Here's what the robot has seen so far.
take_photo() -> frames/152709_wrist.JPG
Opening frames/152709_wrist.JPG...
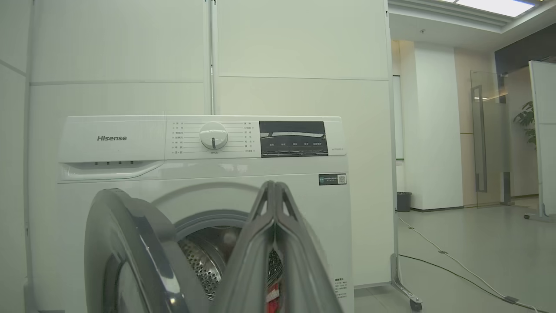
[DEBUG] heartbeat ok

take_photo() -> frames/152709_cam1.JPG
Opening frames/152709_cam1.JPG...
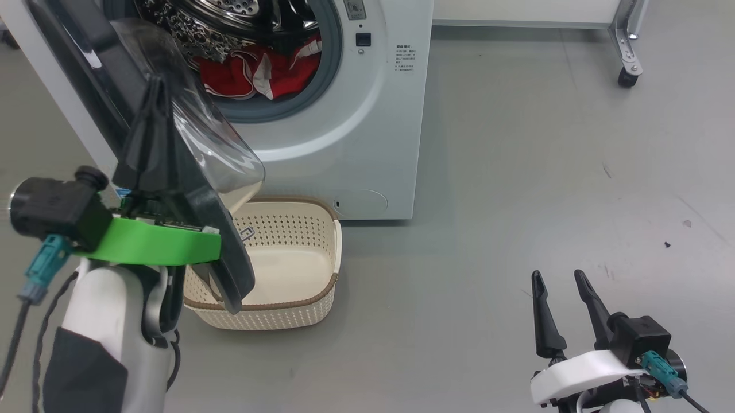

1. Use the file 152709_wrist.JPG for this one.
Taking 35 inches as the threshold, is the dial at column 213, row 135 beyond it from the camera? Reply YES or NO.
NO
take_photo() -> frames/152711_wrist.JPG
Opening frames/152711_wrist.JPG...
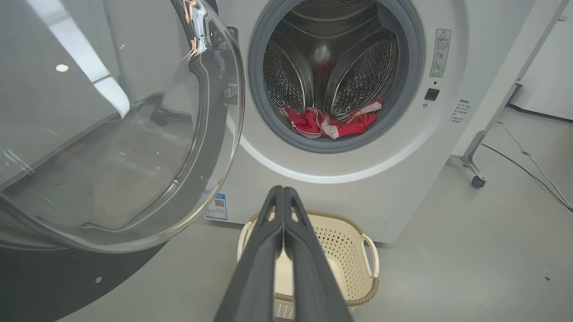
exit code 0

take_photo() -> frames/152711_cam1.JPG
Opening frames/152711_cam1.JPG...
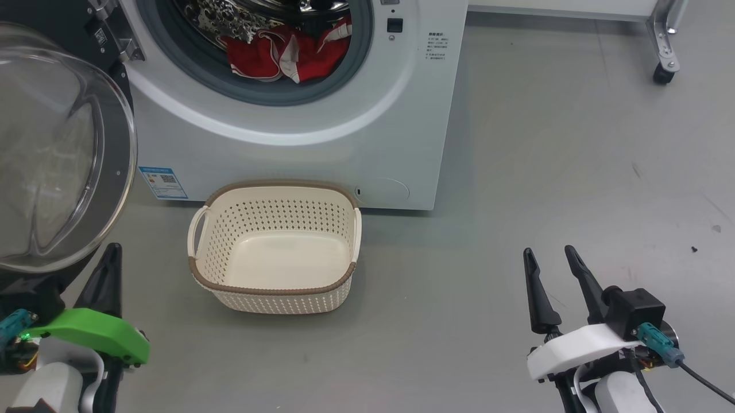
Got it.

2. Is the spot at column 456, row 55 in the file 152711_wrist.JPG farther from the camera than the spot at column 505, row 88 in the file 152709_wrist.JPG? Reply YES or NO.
NO
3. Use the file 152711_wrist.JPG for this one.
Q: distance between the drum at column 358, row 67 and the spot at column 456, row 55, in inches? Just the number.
12.7
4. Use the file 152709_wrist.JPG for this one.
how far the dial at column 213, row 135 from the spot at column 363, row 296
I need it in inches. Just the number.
42.8
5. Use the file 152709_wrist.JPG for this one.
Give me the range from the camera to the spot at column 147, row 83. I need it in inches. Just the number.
31.4
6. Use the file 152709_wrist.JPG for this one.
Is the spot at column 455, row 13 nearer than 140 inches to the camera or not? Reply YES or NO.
YES
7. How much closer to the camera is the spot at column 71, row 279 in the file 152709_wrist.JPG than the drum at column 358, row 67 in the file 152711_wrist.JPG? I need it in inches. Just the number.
12.4
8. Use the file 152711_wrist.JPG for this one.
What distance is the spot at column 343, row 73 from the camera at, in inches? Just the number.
25.6
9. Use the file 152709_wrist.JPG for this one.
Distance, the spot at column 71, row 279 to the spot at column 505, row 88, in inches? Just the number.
171.3
